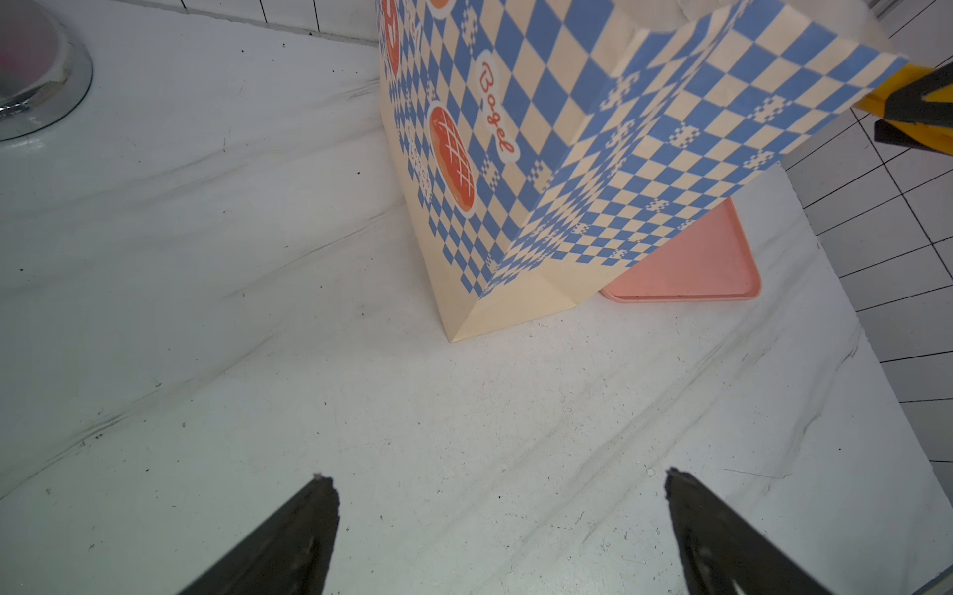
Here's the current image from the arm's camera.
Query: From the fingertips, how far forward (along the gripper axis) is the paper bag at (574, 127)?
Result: About 2 inches.
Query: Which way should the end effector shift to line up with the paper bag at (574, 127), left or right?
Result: Right.
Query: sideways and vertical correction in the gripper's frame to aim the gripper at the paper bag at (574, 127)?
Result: 1 inch right / 3 inches up.
